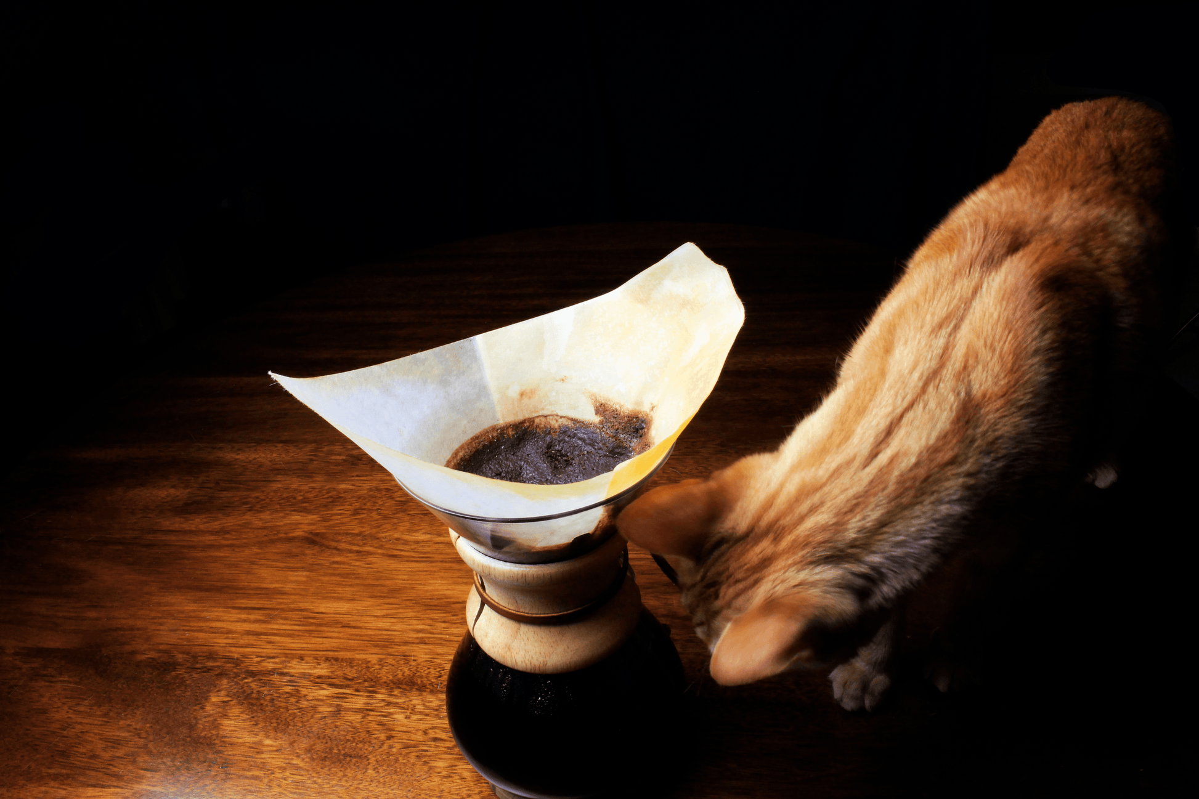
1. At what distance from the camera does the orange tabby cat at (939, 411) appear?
50.6 centimeters
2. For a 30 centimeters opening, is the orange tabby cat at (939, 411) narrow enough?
Yes
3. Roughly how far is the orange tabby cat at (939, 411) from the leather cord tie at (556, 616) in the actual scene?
23.6 centimeters
